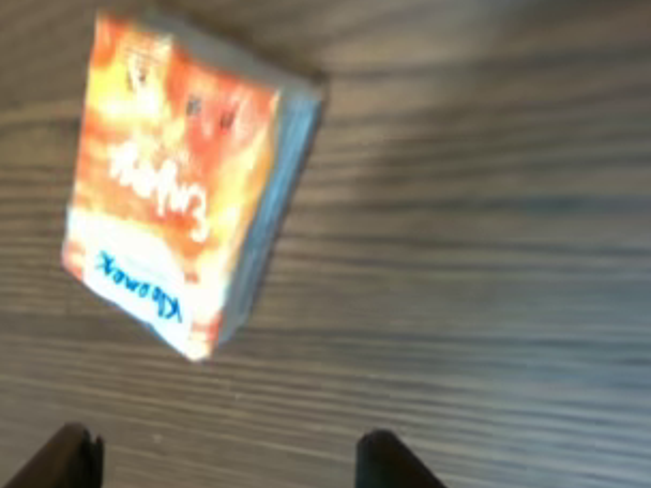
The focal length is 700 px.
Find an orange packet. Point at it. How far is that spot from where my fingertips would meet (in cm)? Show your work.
Where the fingertips would meet: pixel (245, 464), depth ≈ 9.5 cm
Orange packet: pixel (185, 180), depth ≈ 16.0 cm
Forward = object depth - fingertip depth = 16.0 - 9.5 = 6.5 cm
Right of the fingertips ≈ -1.4 cm
Down from the fingertips ≈ -4.1 cm
Distance = √(forward² + right² + down²) = √(6.5² + (-1.4)² + (-4.1)²) = 7.8 cm
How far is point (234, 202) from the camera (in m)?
0.159
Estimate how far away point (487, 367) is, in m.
0.170
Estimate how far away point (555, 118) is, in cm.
14.4
